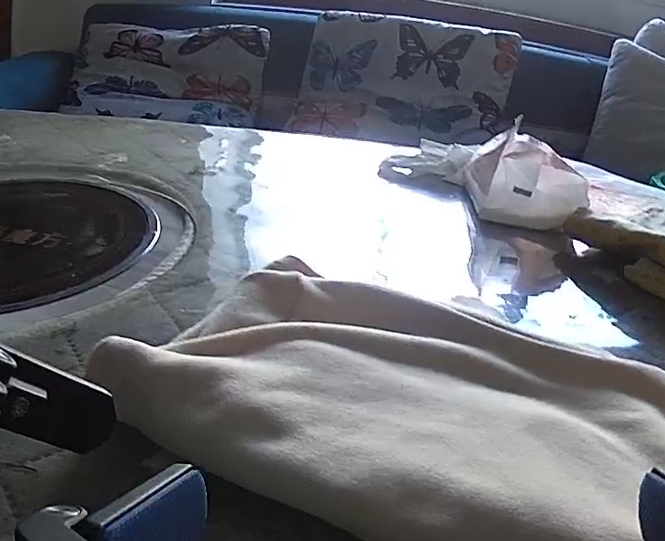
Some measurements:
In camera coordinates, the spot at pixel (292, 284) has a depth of 33.9 centimetres.
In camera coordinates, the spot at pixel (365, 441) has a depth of 23.3 centimetres.
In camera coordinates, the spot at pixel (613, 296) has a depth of 42.4 centimetres.
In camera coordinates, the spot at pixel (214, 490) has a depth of 23.7 centimetres.
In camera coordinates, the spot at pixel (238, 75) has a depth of 193.0 centimetres.
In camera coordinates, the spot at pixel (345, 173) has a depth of 61.4 centimetres.
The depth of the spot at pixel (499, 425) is 24.7 centimetres.
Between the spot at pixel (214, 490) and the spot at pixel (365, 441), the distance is 6.0 centimetres.
